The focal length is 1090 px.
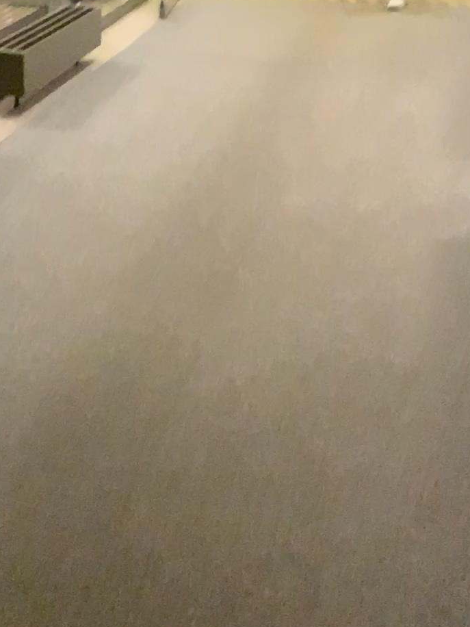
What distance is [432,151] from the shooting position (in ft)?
15.6

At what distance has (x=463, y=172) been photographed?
4539 millimetres

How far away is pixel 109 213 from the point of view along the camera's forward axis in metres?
3.94

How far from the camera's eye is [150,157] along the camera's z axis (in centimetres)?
453

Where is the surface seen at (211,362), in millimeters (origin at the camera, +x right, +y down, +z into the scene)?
(-64, 132, 2983)

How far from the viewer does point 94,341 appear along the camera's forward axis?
3.06 metres

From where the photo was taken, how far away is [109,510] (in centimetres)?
236

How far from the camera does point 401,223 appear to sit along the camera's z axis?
157 inches

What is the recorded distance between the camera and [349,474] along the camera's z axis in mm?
2544

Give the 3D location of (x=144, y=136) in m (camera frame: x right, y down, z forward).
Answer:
(-0.40, -0.78, 4.78)

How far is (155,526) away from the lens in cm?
233

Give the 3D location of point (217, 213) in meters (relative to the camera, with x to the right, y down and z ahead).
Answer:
(-0.07, -0.37, 3.98)
